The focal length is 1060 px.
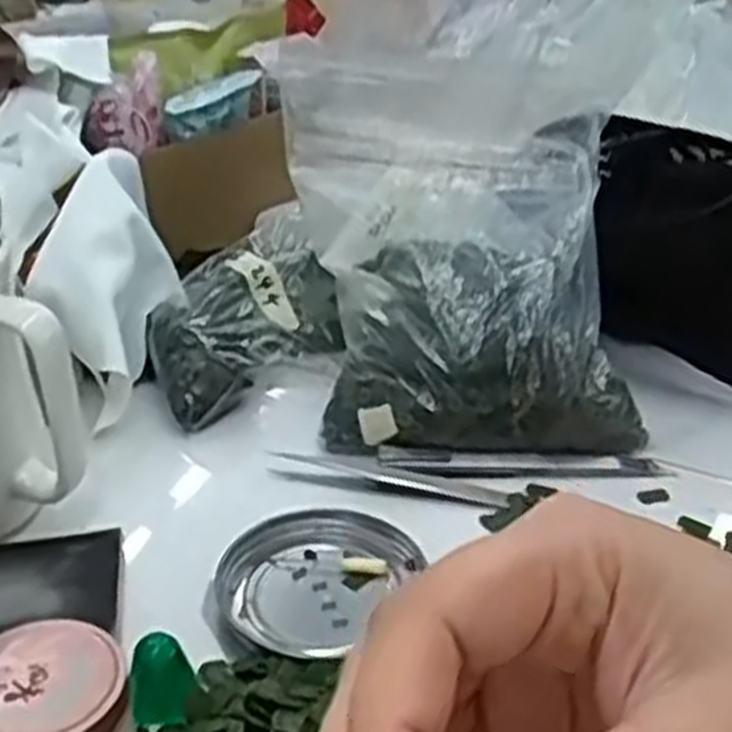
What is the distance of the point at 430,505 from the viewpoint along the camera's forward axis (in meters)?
0.45

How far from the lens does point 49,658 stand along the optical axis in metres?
0.29

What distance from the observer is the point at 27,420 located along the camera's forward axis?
1.342 ft

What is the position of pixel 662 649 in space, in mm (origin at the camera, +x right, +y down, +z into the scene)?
(53, 51, 184)

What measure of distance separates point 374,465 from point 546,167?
168 millimetres

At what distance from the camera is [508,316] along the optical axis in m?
0.46

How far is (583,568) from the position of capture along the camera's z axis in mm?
188

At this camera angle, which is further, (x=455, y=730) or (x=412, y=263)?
(x=412, y=263)

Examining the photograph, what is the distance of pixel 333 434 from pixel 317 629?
0.11m

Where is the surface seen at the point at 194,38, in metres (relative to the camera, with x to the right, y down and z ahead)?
(-0.097, -0.187, 0.628)

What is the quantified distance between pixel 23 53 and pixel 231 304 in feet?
0.55

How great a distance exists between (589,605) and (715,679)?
0.083 feet

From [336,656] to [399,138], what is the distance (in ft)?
0.85

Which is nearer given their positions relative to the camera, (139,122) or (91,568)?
(91,568)

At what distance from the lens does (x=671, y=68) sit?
66.8 centimetres

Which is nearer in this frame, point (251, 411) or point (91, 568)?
point (91, 568)

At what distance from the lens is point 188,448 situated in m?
0.51

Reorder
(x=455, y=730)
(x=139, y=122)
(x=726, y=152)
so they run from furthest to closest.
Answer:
1. (x=139, y=122)
2. (x=726, y=152)
3. (x=455, y=730)

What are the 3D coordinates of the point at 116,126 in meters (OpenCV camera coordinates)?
(-0.130, -0.125, 0.576)

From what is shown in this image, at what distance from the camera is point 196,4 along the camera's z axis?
0.94 metres

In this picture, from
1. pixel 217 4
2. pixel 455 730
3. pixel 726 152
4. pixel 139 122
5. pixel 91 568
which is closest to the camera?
pixel 455 730

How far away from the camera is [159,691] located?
35.2cm

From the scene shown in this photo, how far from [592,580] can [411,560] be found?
236 mm
